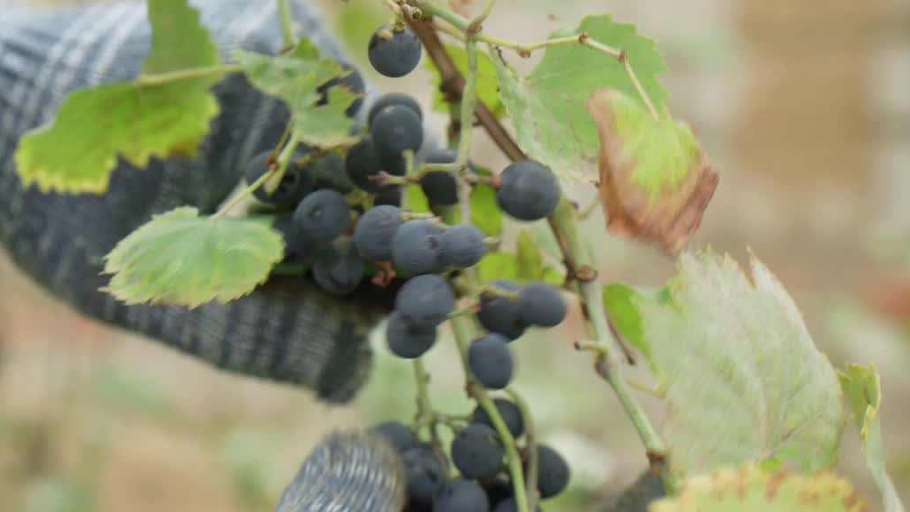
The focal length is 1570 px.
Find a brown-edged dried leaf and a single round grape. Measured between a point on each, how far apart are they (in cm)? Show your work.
Brown-edged dried leaf: at (650, 172), depth ≈ 31.9 cm
Single round grape: at (527, 190), depth ≈ 34.9 cm
Difference in the image plane ≈ 2.2 cm
Depth difference = 34.9 − 31.9 = 3.0 cm
Distance = √(difference in the image plane² + depth difference²) = √(2.2² + 3.0²) = 3.7 cm
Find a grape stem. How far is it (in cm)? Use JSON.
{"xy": [511, 466], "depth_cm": 38.0}
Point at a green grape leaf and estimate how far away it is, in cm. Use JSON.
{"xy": [741, 369], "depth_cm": 33.3}
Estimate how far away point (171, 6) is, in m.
0.404
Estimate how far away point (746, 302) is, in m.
0.337
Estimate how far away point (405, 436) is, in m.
0.428
